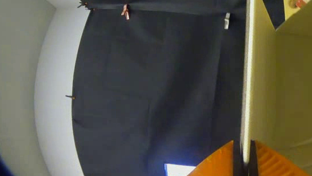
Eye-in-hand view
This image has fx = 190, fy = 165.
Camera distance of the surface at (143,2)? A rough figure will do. about 1150 mm
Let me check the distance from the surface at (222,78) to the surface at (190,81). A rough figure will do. about 179 mm
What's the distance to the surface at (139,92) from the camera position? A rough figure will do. about 1145 mm
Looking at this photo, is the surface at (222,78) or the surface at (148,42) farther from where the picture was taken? the surface at (148,42)
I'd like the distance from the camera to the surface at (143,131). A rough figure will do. about 1128 mm
